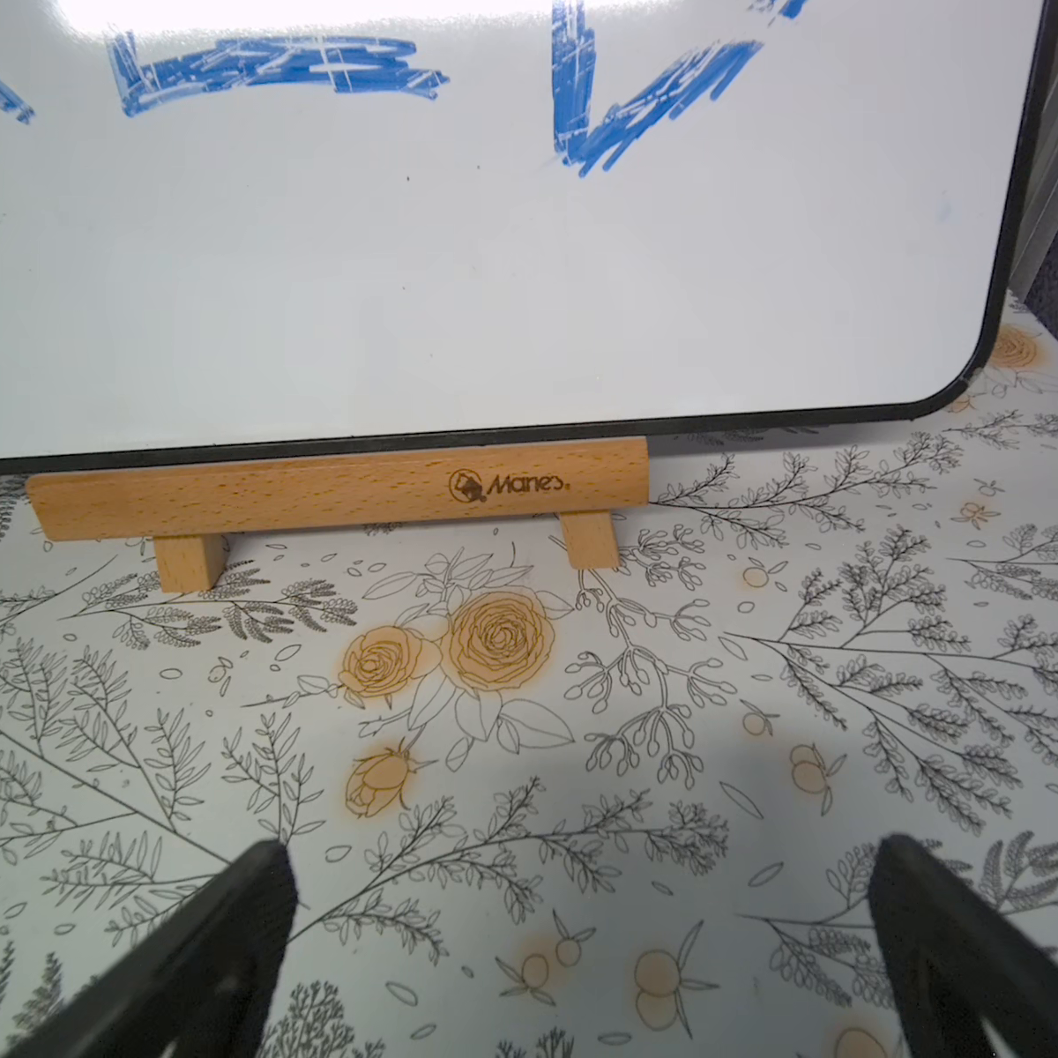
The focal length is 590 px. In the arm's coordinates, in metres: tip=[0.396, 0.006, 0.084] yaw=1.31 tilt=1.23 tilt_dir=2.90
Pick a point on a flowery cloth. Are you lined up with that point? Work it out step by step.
Flowery cloth: pixel (946, 629)
Where the gripper would land if lowered straight down: (593, 965)
Error right in the picture: about 0.120 m
Error up in the picture: about 0.089 m
Picture right, in the arm's axes = (cos(yaw), sin(yaw)) = (cos(1.31), sin(1.31)) = (0.258, 0.966)
Picture up, in the arm's axes = (-sin(yaw), cos(yaw)) = (-0.966, 0.258)
Move = error right * picture right + error up * picture up = 0.120 * (0.258, 0.966) + 0.089 * (-0.966, 0.258) = (-0.055, 0.139) m
Goal = tip + move = (0.396, 0.006) + (-0.055, 0.139) = (0.341, 0.145) m
Length of the move = sqrt((-0.055)^2 + 0.139^2) = 0.149 m
Lined up (within 0.02 m)? 0.149 >= 0.02, so no
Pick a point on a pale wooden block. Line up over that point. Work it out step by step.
Pale wooden block: pixel (581, 531)
Where the gripper would land if lowered straight down: (593, 965)
Error right in the picture: about -0.002 m
Error up in the picture: about 0.121 m
Picture right, in the arm's axes = (cos(yaw), sin(yaw)) = (cos(1.31), sin(1.31)) = (0.258, 0.966)
Picture up, in the arm's axes = (-sin(yaw), cos(yaw)) = (-0.966, 0.258)
Move = error right * picture right + error up * picture up = -0.002 * (0.258, 0.966) + 0.121 * (-0.966, 0.258) = (-0.117, 0.029) m
Goal = tip + move = (0.396, 0.006) + (-0.117, 0.029) = (0.279, 0.035) m
Length of the move = sqrt((-0.117)^2 + 0.029^2) = 0.121 m
Lined up to begin with (within 0.02 m)? 0.121 >= 0.02, so no
